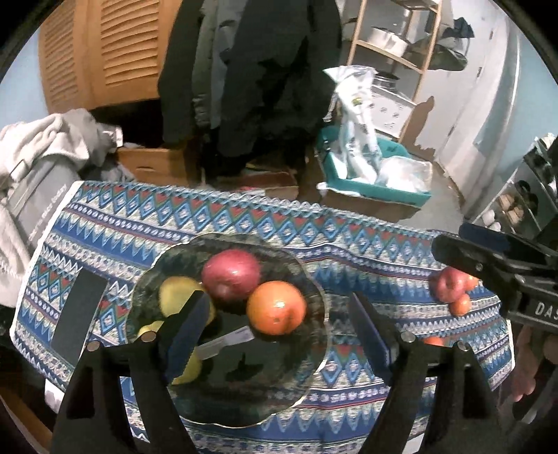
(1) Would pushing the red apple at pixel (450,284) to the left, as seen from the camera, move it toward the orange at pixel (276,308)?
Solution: yes
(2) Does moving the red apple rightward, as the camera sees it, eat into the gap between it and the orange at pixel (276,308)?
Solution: no
